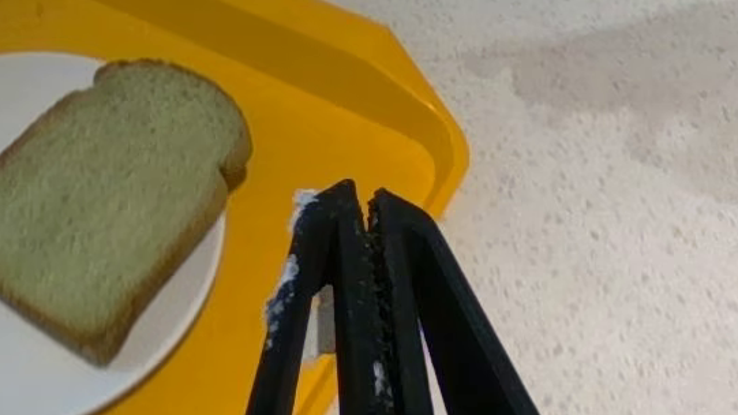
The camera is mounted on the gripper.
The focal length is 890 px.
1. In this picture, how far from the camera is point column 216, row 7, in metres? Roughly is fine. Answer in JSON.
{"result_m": 0.46}
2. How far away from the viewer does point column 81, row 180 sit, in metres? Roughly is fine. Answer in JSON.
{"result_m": 0.39}
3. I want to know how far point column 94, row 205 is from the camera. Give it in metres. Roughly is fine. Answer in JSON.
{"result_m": 0.38}
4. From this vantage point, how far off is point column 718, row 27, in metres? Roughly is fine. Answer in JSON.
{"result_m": 0.51}
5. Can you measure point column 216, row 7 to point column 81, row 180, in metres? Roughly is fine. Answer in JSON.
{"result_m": 0.13}
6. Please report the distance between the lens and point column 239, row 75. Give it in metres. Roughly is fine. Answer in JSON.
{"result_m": 0.47}
